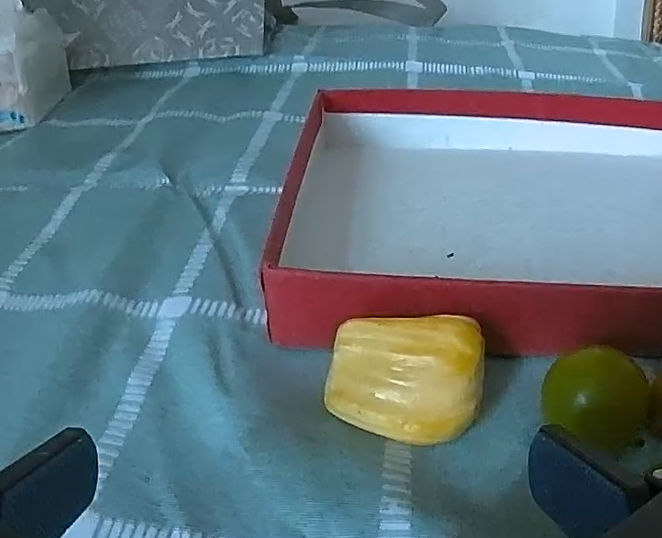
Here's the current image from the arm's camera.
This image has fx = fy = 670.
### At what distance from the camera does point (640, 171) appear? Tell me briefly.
The range from the camera to point (640, 171) is 356 mm.

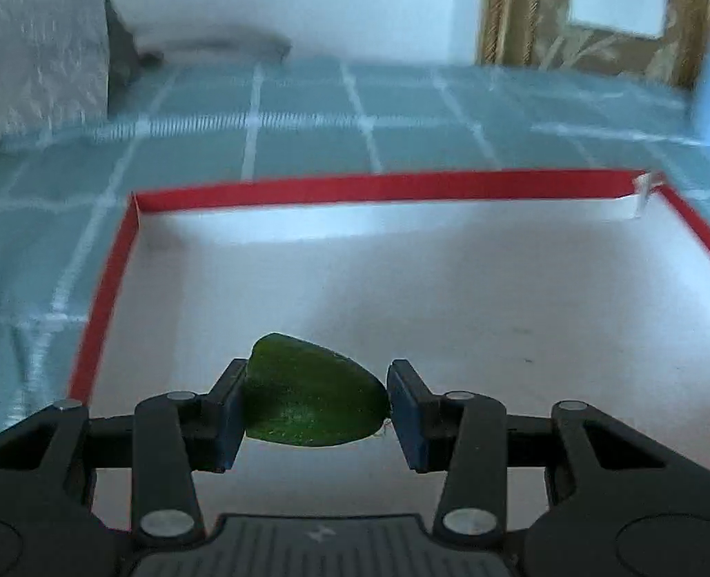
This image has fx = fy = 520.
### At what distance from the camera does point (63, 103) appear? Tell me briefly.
The range from the camera to point (63, 103) is 361 mm.

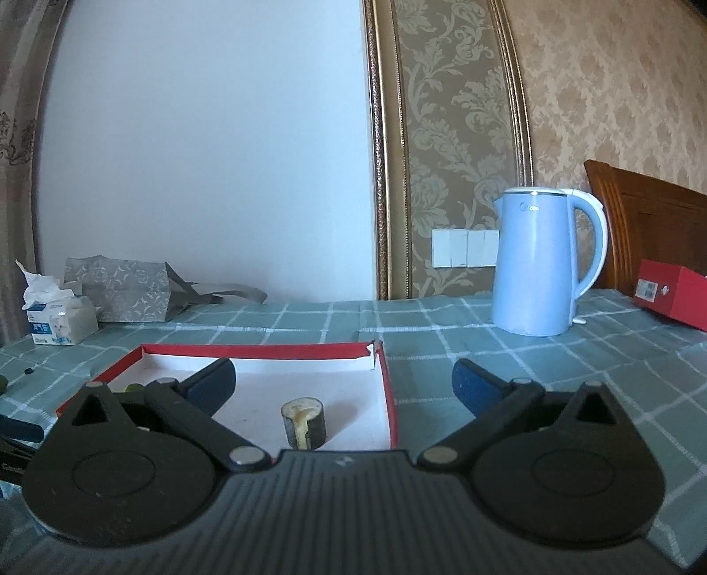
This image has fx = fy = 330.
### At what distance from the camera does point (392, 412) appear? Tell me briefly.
The range from the camera to point (392, 412) is 249 mm.

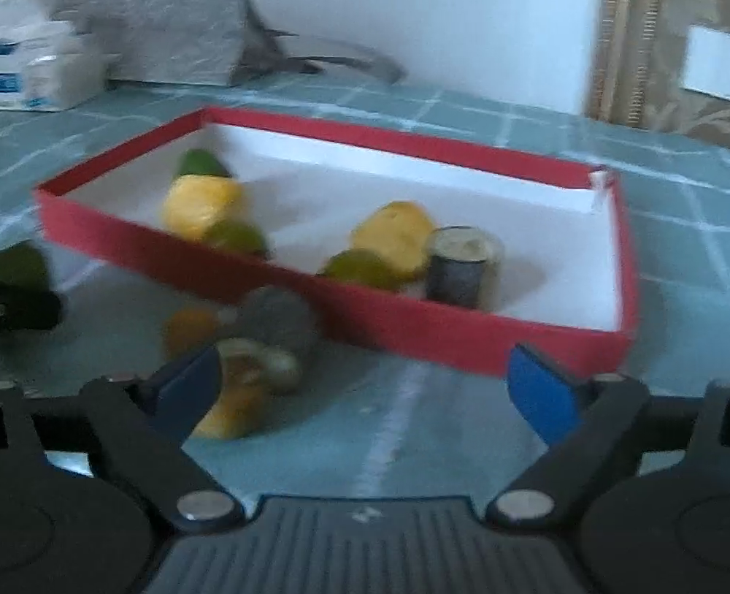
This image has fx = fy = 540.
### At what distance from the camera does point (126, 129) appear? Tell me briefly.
The range from the camera to point (126, 129) is 455 mm.

